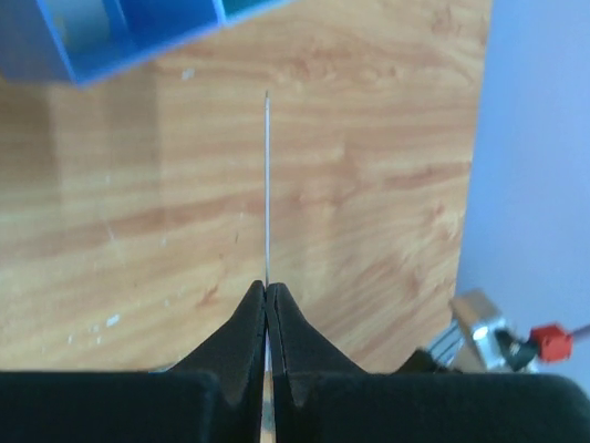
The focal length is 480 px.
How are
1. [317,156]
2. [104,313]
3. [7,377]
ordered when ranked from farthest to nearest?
[317,156] → [104,313] → [7,377]

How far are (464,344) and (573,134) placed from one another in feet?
1.48

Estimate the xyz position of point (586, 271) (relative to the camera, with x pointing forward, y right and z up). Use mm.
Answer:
(676, 403, -70)

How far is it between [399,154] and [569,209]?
0.31 metres

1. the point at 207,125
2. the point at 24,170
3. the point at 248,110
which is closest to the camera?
the point at 24,170

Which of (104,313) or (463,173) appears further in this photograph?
(463,173)

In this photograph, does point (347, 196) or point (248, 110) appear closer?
point (248, 110)

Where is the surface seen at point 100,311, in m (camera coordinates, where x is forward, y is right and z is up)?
(0.266, -0.111, -0.051)

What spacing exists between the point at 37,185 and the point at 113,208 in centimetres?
4.5

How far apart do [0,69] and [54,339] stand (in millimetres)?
137

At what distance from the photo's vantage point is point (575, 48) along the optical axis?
64.1 cm

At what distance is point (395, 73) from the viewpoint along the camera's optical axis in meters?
0.48

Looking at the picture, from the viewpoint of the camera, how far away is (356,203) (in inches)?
18.59

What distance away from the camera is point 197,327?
32.9 cm

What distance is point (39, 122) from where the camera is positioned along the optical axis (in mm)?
222

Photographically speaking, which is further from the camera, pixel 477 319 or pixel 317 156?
pixel 317 156

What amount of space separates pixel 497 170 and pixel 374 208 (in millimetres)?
316

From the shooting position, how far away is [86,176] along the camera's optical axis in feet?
0.81

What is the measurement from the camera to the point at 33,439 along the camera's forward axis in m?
0.03

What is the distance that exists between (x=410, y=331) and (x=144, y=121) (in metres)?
0.49

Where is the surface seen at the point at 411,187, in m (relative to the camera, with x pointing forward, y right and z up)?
(0.562, 0.134, 0.039)

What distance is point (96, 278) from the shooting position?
10.27 inches

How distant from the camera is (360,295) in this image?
1.685 ft
